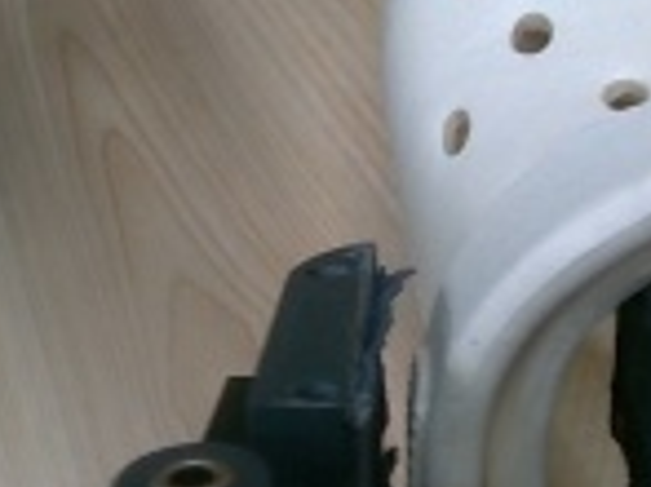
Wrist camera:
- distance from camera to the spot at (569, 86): 12.2 cm
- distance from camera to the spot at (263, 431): 7.6 cm
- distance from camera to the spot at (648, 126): 8.8 cm
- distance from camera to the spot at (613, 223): 8.0 cm
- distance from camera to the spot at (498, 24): 14.2 cm
